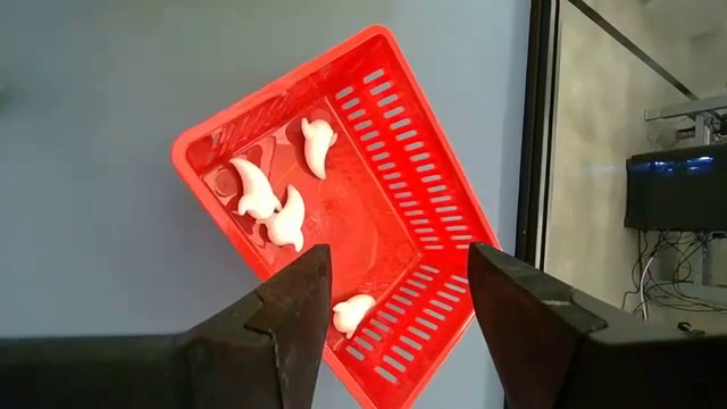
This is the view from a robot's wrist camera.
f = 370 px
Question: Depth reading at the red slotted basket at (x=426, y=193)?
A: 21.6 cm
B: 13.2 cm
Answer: A

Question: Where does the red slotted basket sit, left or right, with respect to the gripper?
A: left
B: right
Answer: B

